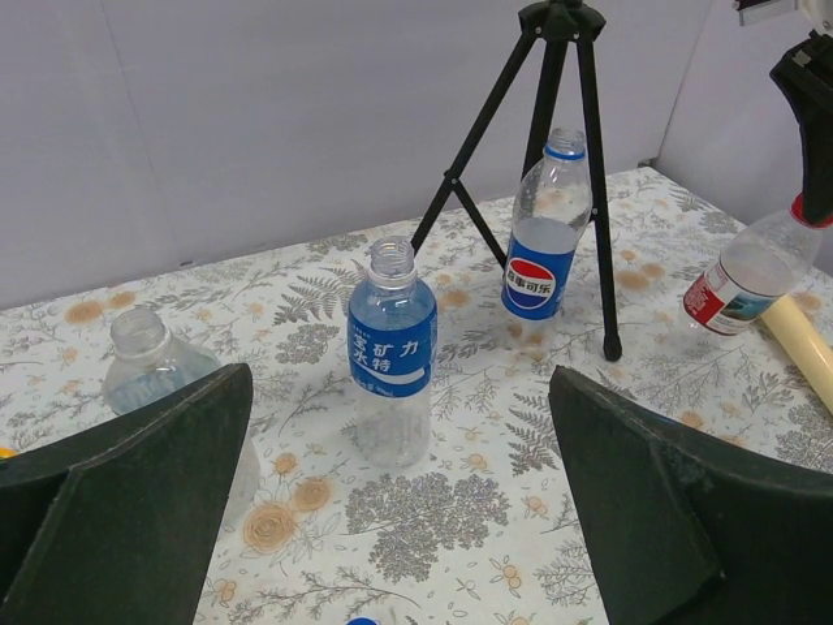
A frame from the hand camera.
Input: Should I advise someone starting from the smaller bottle at 771,254 to search to the left in the image for the big bottle at 551,215?
Output: yes
Input: If you guide a person sharing the camera's view toward the big bottle at 551,215 by clock directions, with 12 straight ahead, is it closer to 9 o'clock or 3 o'clock?
Output: 3 o'clock
